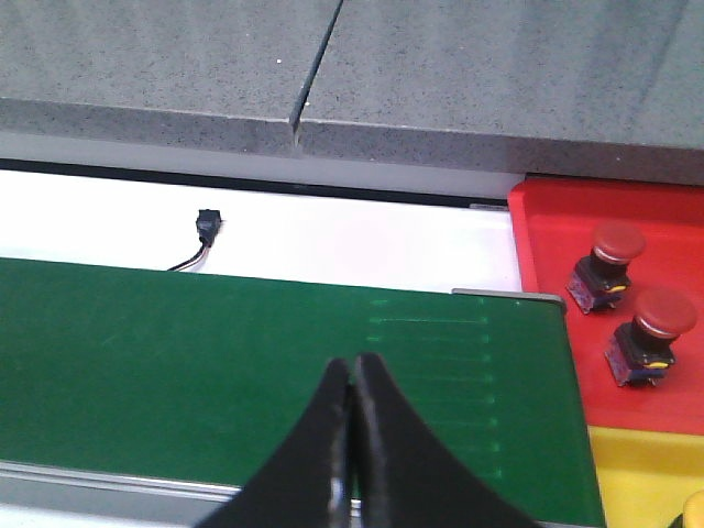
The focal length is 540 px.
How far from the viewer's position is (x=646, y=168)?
480 mm

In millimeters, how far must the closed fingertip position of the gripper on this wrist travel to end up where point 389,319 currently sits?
253

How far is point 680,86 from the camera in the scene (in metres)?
0.532

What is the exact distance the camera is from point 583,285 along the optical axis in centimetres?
44.5

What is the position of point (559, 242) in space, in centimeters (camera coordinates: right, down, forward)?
(20.0, -0.9, 51.7)

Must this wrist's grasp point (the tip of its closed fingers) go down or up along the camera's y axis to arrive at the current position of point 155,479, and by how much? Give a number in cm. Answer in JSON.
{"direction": "down", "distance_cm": 9.2}

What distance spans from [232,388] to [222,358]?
24 millimetres

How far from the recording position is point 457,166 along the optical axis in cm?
50.7

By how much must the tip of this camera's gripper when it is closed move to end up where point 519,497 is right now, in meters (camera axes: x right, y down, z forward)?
(0.088, 0.098, 0.173)

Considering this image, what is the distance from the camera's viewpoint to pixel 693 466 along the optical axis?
356mm

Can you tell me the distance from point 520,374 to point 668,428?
0.106m

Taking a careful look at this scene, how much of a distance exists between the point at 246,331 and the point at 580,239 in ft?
1.098

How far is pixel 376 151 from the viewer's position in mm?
505

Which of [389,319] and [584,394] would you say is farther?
[584,394]

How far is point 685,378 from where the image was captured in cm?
41.1

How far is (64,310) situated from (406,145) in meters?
0.308

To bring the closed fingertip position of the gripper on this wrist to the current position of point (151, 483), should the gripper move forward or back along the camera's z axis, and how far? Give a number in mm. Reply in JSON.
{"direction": "forward", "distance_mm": 181}

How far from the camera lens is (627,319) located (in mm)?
450

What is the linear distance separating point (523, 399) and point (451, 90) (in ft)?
1.037

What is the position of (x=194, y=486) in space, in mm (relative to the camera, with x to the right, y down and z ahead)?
(-84, 128, 296)

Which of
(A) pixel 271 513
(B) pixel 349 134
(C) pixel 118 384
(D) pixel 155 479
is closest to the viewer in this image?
(A) pixel 271 513

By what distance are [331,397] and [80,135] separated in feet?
1.750

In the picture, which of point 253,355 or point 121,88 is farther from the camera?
point 121,88

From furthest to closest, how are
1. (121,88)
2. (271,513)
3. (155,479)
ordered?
(121,88)
(155,479)
(271,513)

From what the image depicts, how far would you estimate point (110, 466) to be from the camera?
0.302 m

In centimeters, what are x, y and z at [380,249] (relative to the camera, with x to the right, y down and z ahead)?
(3.0, -0.2, 51.3)

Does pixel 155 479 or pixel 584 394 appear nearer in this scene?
pixel 155 479
